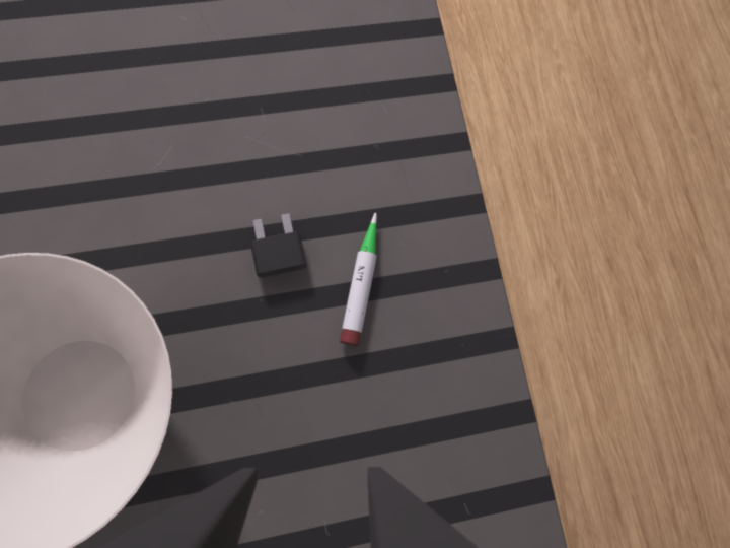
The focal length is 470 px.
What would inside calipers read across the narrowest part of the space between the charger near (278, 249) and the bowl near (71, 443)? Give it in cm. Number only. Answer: 9
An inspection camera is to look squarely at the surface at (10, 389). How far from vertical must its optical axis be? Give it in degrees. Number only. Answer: 52
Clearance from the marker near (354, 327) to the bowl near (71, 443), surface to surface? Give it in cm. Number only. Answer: 12
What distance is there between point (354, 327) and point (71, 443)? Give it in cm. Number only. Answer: 21
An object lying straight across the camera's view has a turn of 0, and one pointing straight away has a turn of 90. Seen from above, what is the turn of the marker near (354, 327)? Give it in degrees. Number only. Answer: 79
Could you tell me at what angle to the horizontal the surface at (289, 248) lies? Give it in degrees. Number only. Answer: 0
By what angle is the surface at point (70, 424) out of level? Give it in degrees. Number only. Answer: 0
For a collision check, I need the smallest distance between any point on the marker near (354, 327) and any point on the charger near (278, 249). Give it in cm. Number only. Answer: 4
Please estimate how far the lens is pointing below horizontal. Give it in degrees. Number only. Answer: 78
